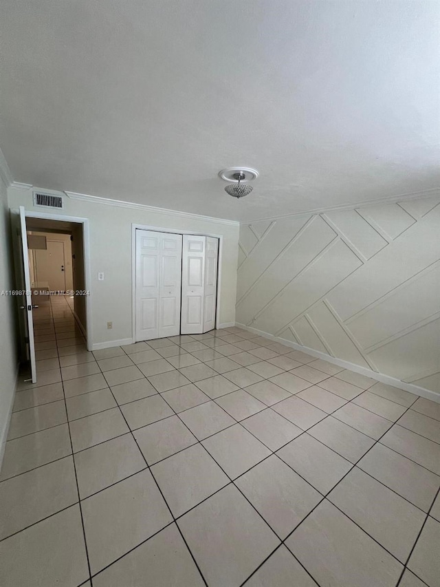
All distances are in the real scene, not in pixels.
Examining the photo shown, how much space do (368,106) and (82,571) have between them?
287cm

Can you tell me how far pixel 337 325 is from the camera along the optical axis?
140 inches

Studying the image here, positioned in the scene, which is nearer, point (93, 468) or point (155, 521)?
point (155, 521)

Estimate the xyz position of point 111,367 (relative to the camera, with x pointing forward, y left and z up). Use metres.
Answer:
(3.17, 1.50, -1.02)

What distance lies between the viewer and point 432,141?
1652 millimetres

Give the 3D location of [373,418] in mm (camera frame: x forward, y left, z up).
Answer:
(2361, -1589, -1294)

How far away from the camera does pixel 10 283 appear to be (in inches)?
109

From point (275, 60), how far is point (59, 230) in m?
6.08

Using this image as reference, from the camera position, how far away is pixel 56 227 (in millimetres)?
4918

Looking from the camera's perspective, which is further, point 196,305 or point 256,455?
point 196,305

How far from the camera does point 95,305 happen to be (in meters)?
3.68

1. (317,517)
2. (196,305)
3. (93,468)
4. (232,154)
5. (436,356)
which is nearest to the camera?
(317,517)

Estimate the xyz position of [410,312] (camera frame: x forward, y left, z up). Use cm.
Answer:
(284, -237, -23)

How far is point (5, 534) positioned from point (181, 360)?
2361mm

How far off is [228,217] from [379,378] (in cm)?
363

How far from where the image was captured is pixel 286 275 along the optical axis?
4211 millimetres

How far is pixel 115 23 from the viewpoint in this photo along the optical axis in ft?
3.06

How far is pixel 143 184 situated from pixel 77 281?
3419 mm

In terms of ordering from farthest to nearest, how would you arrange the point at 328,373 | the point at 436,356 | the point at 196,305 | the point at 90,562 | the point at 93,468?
the point at 196,305 > the point at 328,373 > the point at 436,356 > the point at 93,468 > the point at 90,562

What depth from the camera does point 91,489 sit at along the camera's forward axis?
4.89 ft

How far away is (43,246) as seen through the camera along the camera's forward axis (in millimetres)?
8227

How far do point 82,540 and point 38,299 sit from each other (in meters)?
8.44

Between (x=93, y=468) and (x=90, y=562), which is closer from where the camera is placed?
(x=90, y=562)
